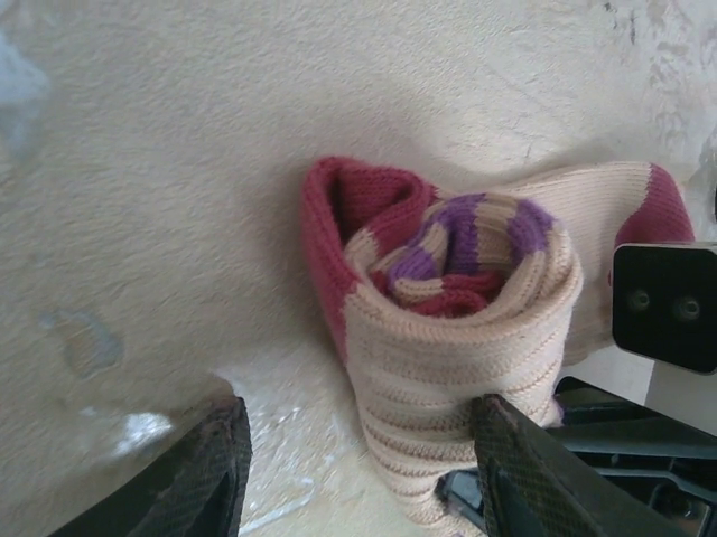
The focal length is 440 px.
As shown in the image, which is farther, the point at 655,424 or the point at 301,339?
the point at 655,424

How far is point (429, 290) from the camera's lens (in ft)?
0.303

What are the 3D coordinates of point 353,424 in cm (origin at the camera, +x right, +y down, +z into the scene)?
(0.0, 4.4, 12.1)

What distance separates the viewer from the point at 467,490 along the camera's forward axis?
0.114 meters

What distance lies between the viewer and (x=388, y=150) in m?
0.110

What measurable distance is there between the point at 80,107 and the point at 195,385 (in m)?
0.055

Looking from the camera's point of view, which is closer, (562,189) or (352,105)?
(352,105)

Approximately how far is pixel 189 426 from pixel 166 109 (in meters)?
0.063

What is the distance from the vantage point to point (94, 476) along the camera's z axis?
0.080 metres

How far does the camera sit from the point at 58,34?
0.212 feet

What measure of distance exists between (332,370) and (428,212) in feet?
0.154

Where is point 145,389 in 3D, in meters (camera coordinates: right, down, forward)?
(-0.040, 0.024, 0.083)

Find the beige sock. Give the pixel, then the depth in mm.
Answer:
[459,336], 81 mm

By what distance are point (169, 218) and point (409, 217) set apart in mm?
49

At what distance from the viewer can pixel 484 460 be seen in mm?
83

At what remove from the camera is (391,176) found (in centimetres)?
9.7

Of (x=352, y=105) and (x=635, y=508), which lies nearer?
(x=635, y=508)

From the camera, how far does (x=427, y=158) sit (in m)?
0.119
